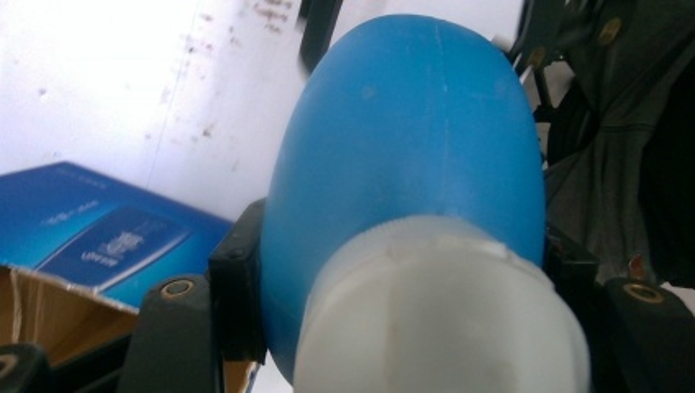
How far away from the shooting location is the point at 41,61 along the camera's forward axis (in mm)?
326

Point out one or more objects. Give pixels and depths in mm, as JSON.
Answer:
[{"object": "bottle", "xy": [410, 140], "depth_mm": 77}]

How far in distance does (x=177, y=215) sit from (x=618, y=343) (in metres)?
0.35

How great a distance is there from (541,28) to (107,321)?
379 millimetres

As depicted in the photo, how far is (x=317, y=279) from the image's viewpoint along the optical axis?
7.5 cm

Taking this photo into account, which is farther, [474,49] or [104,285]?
[104,285]

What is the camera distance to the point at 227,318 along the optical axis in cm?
8.7

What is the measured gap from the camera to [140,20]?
31.7 centimetres

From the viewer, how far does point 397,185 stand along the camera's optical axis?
7.5 cm

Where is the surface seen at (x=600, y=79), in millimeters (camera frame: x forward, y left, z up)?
(470, -337, 157)

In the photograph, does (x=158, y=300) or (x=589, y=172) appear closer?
(x=158, y=300)

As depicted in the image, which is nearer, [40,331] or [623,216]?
[40,331]

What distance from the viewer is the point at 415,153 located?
76mm

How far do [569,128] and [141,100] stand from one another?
1.984ft

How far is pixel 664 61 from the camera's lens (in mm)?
416

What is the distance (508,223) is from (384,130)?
0.04 metres

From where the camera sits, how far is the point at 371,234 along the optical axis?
71 mm

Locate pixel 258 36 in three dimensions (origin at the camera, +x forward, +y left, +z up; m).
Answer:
(0.322, 0.082, 0.146)
